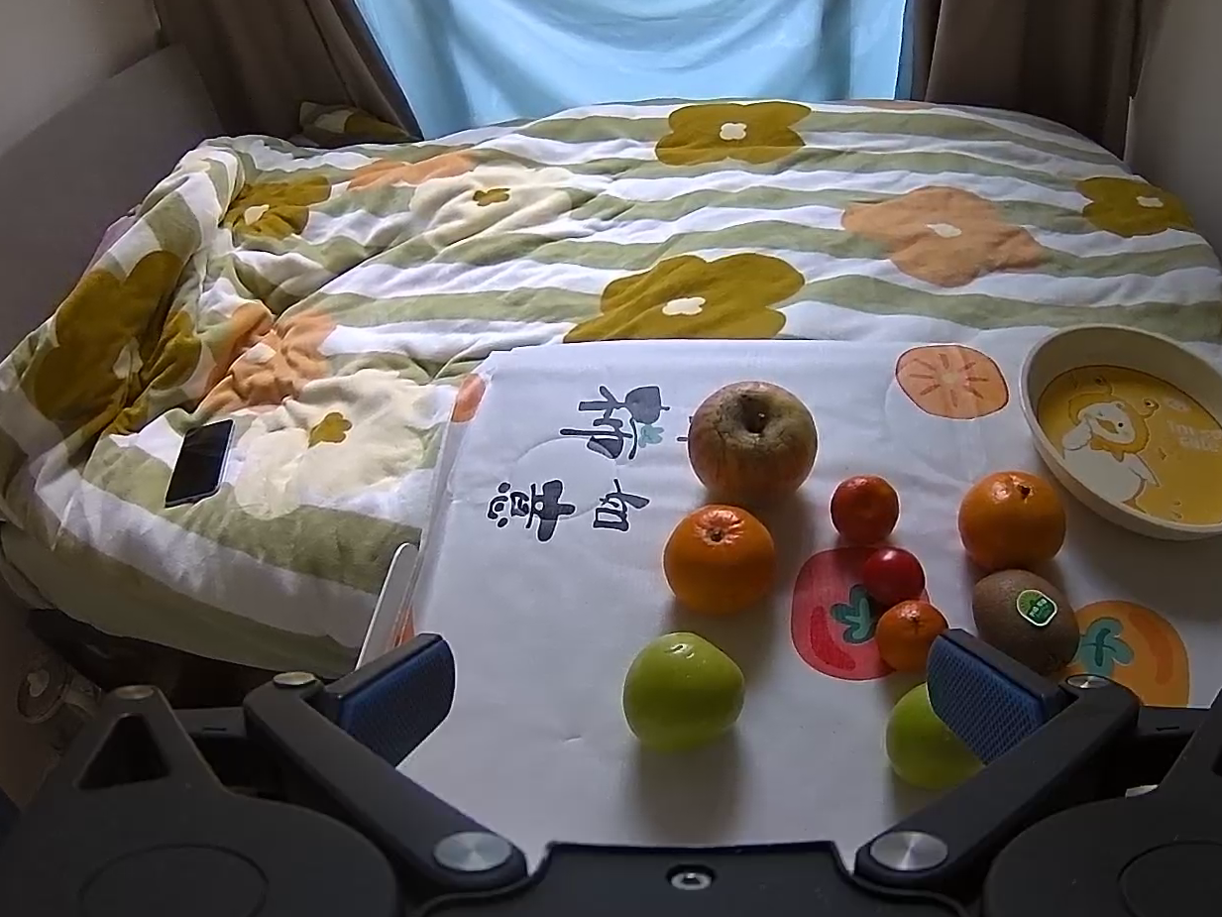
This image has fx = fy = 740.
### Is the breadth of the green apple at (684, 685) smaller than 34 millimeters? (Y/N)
N

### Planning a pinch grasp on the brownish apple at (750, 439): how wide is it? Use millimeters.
Just about 72 millimeters.

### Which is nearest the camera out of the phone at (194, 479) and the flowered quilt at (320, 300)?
The phone is closer.

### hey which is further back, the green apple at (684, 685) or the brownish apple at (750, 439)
The brownish apple is the farther one.

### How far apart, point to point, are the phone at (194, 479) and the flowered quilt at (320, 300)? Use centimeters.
I'd say 37.3 centimeters.

